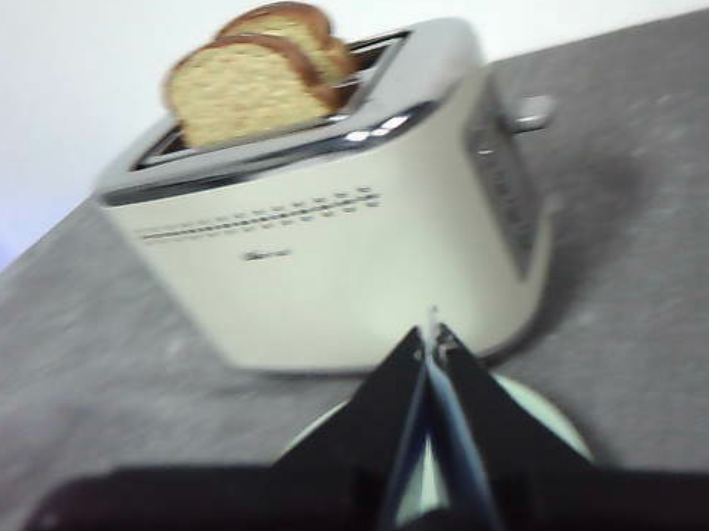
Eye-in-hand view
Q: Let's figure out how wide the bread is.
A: 0.052 m wide.
